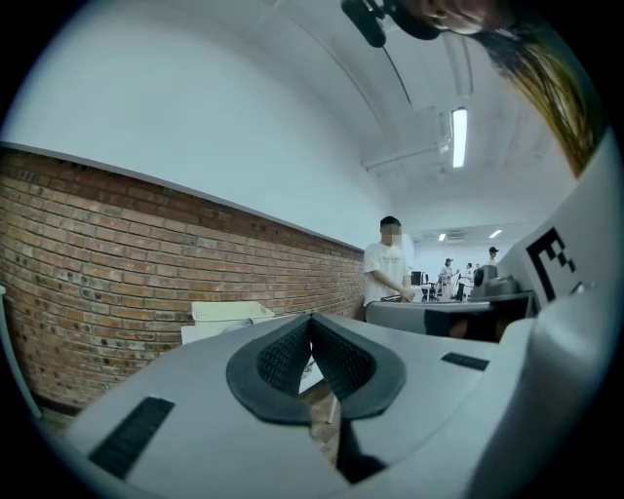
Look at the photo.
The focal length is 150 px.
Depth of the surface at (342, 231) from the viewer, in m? Around 1.445 m.
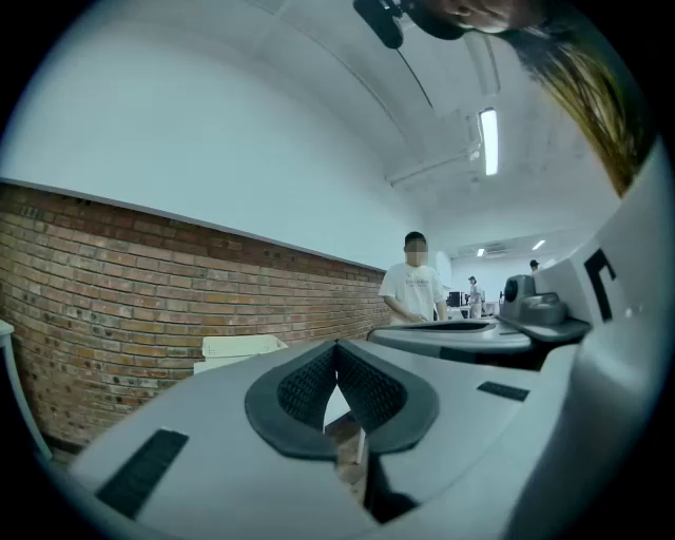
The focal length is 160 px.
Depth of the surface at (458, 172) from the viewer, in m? Around 2.152 m.
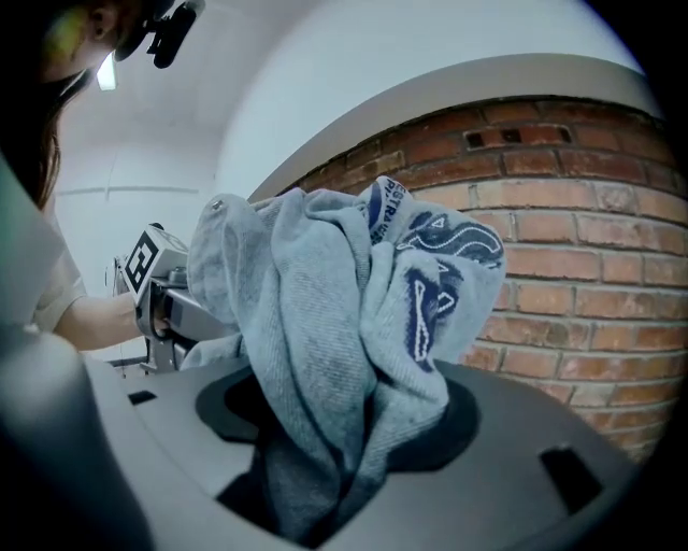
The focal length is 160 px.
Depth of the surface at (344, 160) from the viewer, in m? Around 0.410 m.
